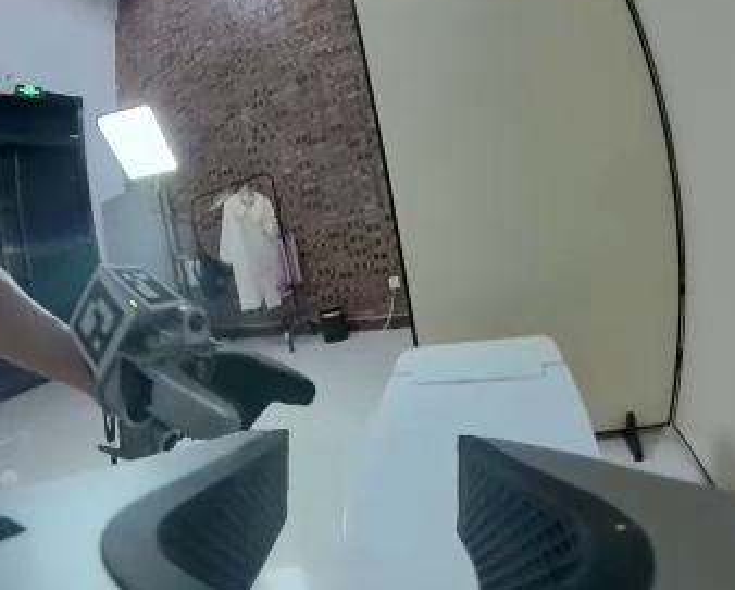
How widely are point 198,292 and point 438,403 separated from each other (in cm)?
312.2

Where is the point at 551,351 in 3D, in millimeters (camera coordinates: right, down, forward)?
(413, 131, 680)

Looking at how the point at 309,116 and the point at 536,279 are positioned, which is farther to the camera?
the point at 309,116

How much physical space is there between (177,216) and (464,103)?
321.8cm

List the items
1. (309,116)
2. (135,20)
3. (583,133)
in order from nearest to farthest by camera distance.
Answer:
1. (583,133)
2. (309,116)
3. (135,20)

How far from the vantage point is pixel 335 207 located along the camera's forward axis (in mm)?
2671

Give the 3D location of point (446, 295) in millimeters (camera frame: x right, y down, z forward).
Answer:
(251, 1, 1023)

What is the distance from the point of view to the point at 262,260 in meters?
2.731

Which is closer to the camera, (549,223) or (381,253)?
(549,223)

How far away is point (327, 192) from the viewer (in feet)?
8.758

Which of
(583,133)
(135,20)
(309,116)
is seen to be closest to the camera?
(583,133)

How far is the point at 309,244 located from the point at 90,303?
8.809 feet

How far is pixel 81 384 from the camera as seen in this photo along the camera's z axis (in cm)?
22.1

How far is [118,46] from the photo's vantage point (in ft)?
10.478

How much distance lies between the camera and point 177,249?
3099mm

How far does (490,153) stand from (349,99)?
1.997 metres

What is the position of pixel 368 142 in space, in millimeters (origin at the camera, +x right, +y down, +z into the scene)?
(5, -1204, 2446)

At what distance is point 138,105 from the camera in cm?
117.8

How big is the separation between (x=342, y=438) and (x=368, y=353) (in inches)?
37.96

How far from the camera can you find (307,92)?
2.517 metres

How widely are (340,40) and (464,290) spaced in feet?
8.316

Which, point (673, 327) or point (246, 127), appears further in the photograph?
point (246, 127)

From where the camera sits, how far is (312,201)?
8.974 ft
